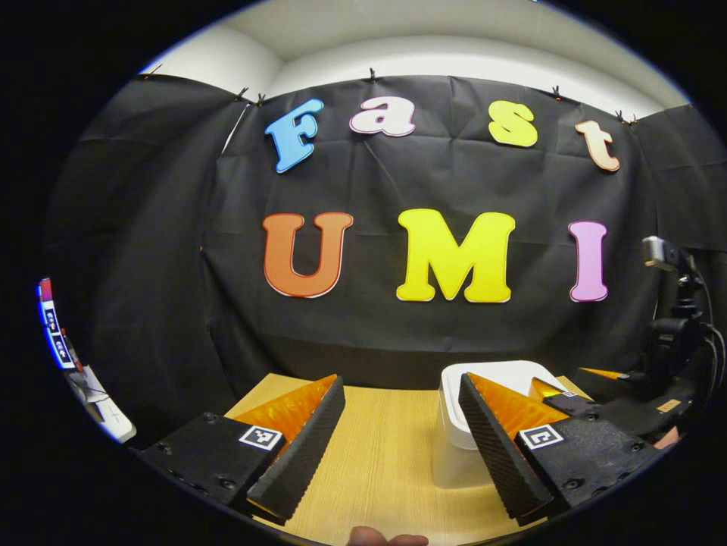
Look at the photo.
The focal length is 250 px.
depth of the wooden table at (386,455): 38.7 centimetres
depth of point (327,172): 73.0 centimetres
depth of point (538,228): 58.9 centimetres
depth of point (258,263): 75.2 centimetres
depth of point (554,317): 54.8 centimetres
depth of point (369,178): 70.7 centimetres
